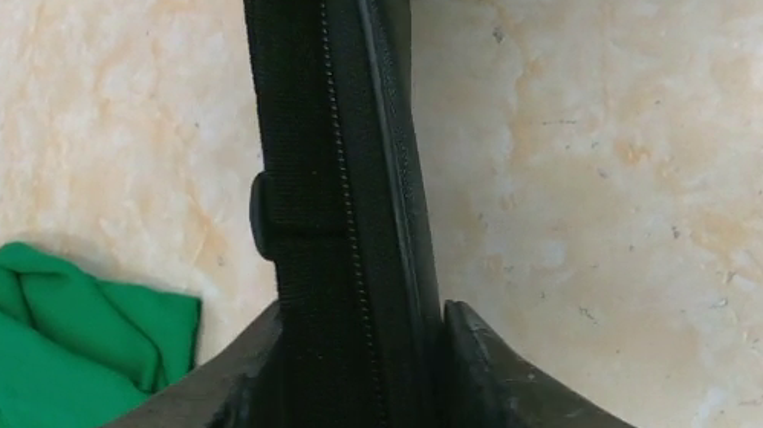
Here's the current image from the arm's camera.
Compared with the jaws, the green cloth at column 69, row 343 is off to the left.
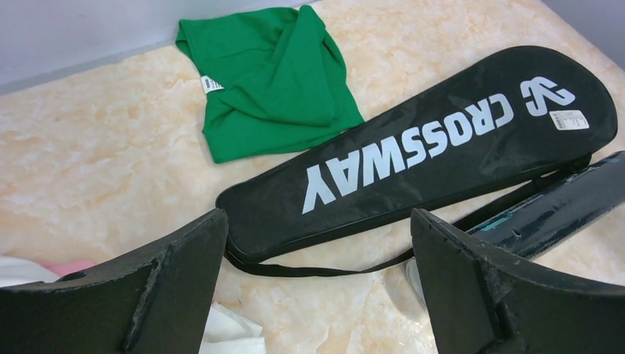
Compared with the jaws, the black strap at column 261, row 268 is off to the left.
